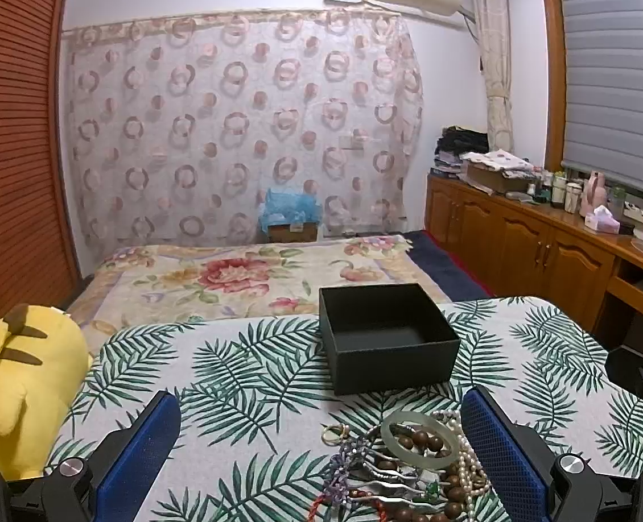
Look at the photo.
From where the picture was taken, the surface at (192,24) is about 66.4 inches away.
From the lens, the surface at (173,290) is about 45.0 inches away.
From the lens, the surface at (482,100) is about 87.0 inches away.
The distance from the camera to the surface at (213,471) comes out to 9.4 inches.
